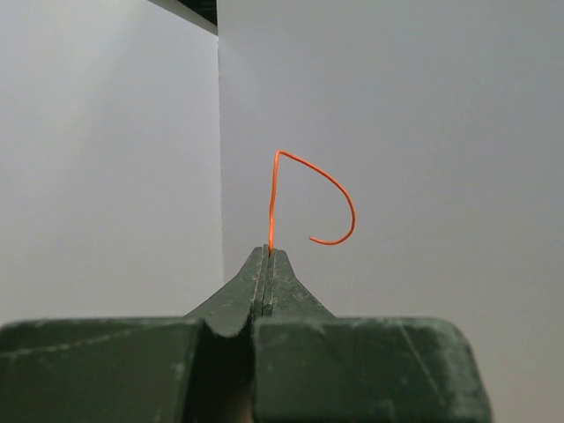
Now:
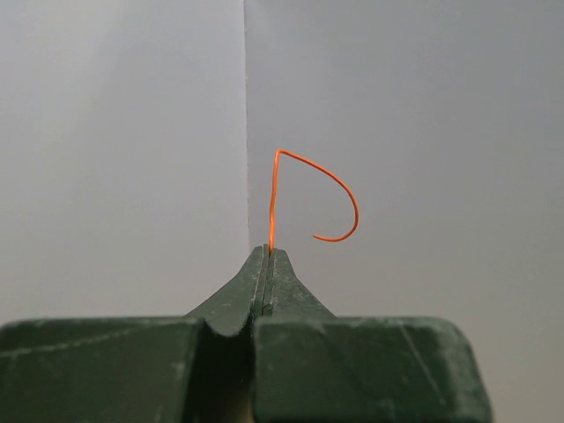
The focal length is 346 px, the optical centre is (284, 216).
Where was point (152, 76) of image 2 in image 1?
[132, 118]
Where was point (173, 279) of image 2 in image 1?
[149, 304]
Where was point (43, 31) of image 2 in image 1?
[35, 82]
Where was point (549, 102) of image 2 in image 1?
[477, 145]
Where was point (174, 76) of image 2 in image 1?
[152, 117]
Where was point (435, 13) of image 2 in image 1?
[382, 67]
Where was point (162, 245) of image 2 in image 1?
[139, 272]
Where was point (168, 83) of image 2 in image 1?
[147, 123]
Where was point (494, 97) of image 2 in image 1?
[434, 139]
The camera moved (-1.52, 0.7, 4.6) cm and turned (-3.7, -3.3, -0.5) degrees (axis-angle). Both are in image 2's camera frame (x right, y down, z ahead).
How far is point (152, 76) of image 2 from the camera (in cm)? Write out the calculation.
Match in image 1: (132, 118)
Lens distortion: small
Corrected for the turn = (132, 118) rotated by (3.7, 3.3, 0.5) degrees = (153, 95)
Disparity in y = 95 - 76 = 19 px
Pixels from centre = 95 - 216 = -121 px
Depth = (focal length * move down - pixels from centre * move ahead) / disparity = (346 * 0.7 - (-121) * 4.6) / 19 = (242.2 - (-556.6)) / 19 = 798.8 / 19 = 42.0 cm
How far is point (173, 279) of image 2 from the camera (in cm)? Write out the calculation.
Match in image 1: (149, 304)
Lens distortion: small
Corrected for the turn = (149, 304) rotated by (3.7, 3.3, 0.5) degrees = (173, 278)
Disparity in y = 278 - 279 = -1 px, too small to triangulate
Depth: about 47.5 cm
